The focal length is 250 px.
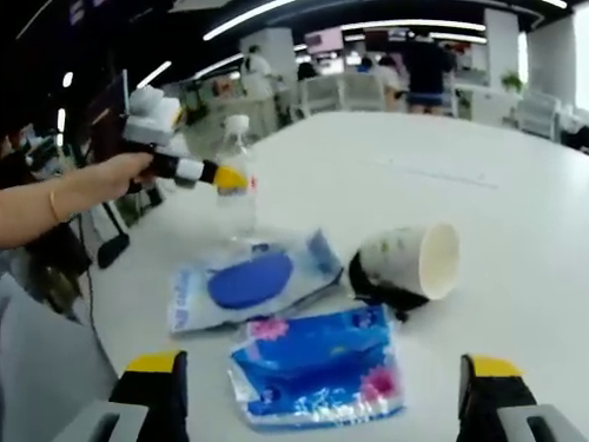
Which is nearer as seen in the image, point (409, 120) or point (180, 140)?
point (409, 120)

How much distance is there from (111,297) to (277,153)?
21.95 inches

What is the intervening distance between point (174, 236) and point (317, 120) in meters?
0.788

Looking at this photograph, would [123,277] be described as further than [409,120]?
No

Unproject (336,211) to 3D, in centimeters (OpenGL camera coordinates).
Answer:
(6.5, 1.5, -38.6)

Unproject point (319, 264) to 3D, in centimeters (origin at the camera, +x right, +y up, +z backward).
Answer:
(2.8, -4.8, -27.2)

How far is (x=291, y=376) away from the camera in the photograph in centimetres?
16.7

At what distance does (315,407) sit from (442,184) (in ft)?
1.347

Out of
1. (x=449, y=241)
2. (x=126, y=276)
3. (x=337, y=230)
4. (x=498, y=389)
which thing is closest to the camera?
(x=498, y=389)

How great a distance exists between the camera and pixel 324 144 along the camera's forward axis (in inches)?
27.13

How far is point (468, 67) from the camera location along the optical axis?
10.814 ft

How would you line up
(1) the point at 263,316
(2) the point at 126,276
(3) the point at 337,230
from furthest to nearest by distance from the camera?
(2) the point at 126,276 → (3) the point at 337,230 → (1) the point at 263,316

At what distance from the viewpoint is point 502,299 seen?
0.609 feet

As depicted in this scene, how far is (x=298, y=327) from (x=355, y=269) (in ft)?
0.302

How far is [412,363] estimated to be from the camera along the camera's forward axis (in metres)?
0.168

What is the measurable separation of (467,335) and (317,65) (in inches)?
149.71

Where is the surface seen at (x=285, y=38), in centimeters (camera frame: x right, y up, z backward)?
(-25.3, 339.9, -372.7)

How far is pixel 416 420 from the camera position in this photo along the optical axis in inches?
4.99

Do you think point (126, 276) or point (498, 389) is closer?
point (498, 389)

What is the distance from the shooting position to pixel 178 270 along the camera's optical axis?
306mm

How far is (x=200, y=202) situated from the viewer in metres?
0.541

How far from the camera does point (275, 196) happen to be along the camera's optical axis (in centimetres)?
47.5

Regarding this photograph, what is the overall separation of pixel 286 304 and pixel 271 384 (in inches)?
3.28
